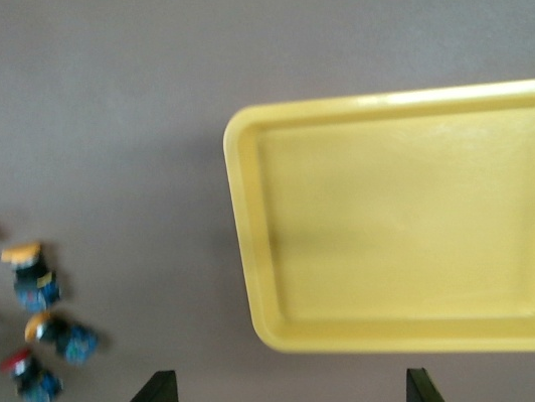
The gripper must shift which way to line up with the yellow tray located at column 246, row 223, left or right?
left
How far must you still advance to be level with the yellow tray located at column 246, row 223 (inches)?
9.5 inches
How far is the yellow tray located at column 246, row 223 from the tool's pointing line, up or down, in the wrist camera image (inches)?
up 1.7 inches
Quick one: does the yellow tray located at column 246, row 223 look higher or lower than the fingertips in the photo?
higher
